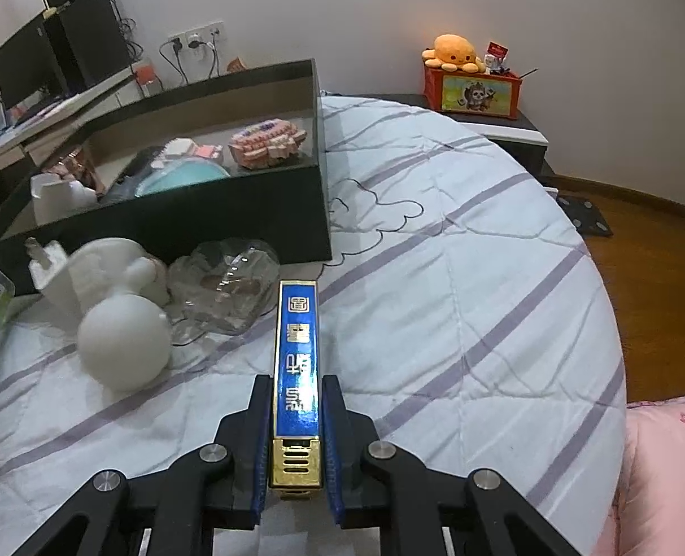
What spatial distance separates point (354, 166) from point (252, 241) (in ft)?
0.395

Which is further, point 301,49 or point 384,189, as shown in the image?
point 301,49

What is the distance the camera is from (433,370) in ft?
0.437

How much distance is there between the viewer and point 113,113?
0.304m

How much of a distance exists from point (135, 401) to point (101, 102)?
4.118 feet

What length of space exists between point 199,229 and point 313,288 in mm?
71

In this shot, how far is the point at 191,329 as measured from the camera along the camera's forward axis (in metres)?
0.157

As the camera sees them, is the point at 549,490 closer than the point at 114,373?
Yes

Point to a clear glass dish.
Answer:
(230, 292)

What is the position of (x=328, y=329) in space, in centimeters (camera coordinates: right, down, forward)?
(-0.6, 2.2, 15.2)

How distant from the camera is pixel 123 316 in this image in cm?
12.2

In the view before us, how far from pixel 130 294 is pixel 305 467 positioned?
0.339 ft

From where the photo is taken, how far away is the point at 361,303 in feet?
0.525

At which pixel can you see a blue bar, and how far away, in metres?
[297,365], 0.107 metres

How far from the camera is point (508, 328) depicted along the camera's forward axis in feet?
0.471

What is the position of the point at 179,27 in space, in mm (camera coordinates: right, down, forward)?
(-595, -1023, 1011)

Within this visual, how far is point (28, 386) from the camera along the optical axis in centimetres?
13.2

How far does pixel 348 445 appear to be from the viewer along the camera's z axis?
78 millimetres

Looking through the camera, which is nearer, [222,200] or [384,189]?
[222,200]
